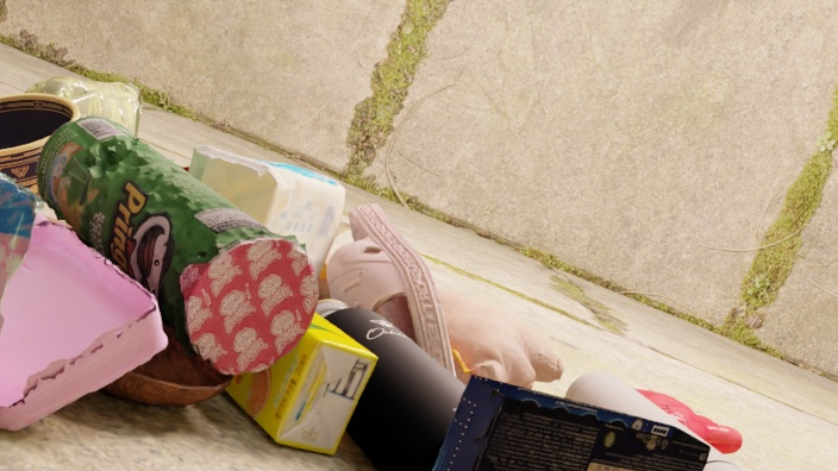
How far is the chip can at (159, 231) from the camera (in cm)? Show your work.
Opposite edges: (43, 147), (301, 338)
Actual span across the view ~ 17.5 cm
Apparent span = sqrt((301 - 43)**2 + (338 - 147)**2) = 321 px
Focal length ~ 1090 px
Distance from the camera = focal length * actual span / apparent span = 1090 * 17.5 / 321 = 59.4 cm
